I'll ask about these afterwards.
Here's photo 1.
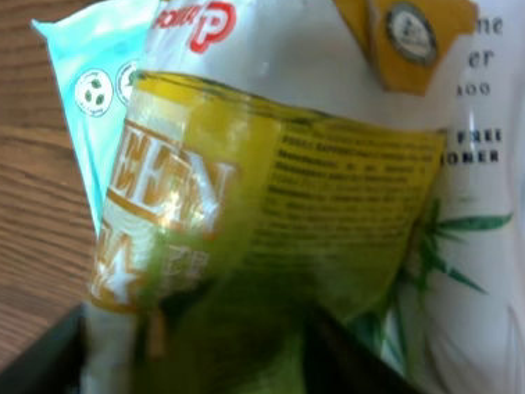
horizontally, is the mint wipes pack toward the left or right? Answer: left
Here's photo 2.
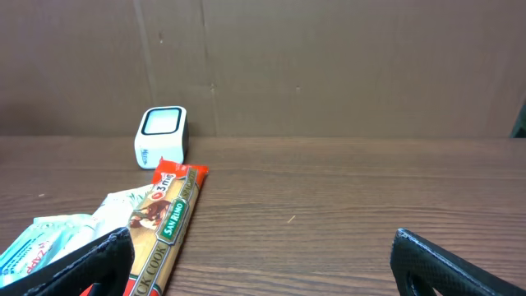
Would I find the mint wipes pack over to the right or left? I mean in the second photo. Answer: left
